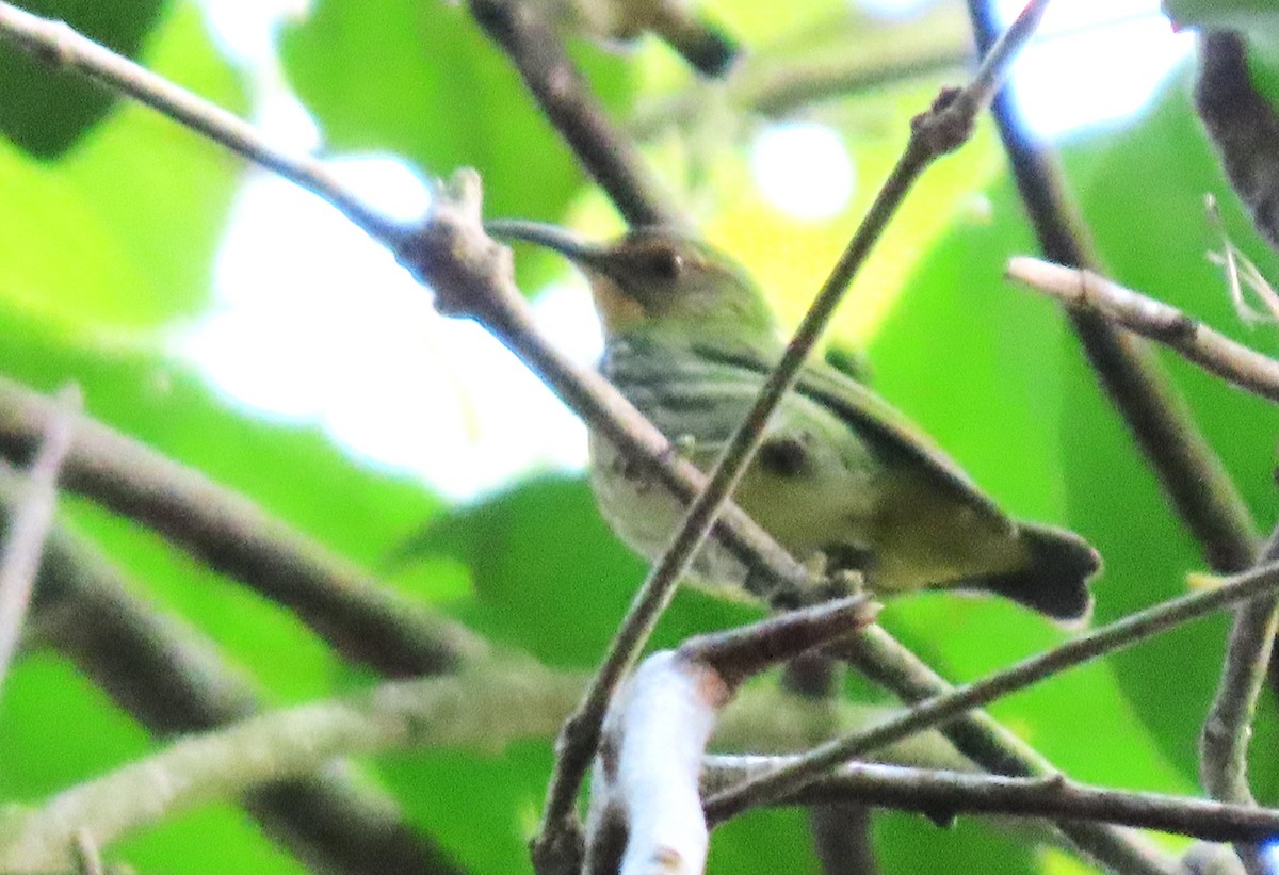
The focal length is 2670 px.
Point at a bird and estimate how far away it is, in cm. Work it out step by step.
Location: (804, 451)
Endpoints: (486, 225), (1085, 619)
Size in pixels = √((1085 - 486)² + (619 - 225)²) = 717 px
Physical size ≈ 10.3 cm
Distance = focal length × physical size / size in pixels = 2670 × 10.3 / 717 = 38.4 cm
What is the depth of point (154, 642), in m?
0.355
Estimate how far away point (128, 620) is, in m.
0.354
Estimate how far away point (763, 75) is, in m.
0.470
